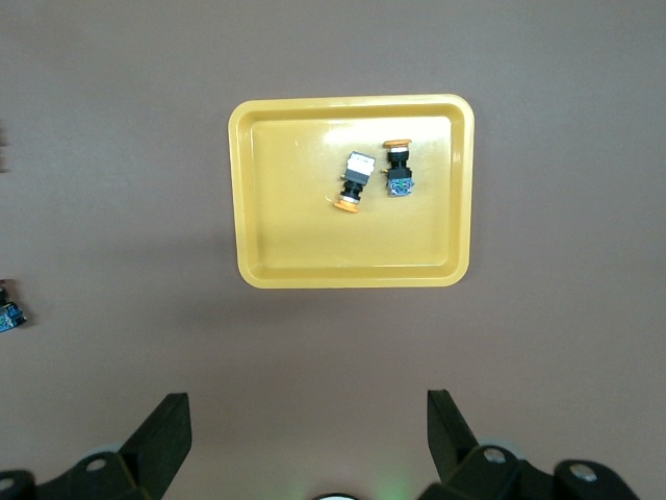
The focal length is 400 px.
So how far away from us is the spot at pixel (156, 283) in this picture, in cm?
62.8 centimetres.

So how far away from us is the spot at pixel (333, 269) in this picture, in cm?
60.5 centimetres.

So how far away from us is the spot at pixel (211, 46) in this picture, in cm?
55.3 centimetres.

